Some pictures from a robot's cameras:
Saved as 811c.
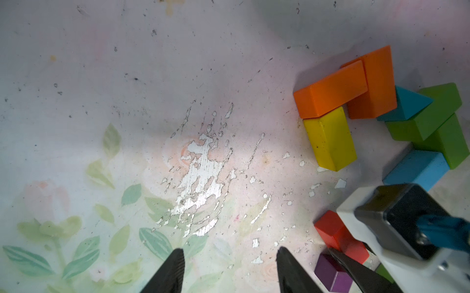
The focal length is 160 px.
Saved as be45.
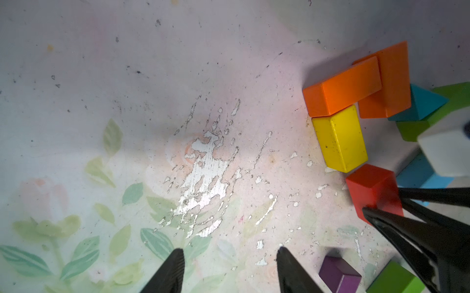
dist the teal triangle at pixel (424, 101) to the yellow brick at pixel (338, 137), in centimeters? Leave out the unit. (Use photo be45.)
9.9

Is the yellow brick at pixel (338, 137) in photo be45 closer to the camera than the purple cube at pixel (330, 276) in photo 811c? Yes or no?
Yes

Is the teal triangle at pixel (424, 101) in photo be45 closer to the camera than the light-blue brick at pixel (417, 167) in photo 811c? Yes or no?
Yes

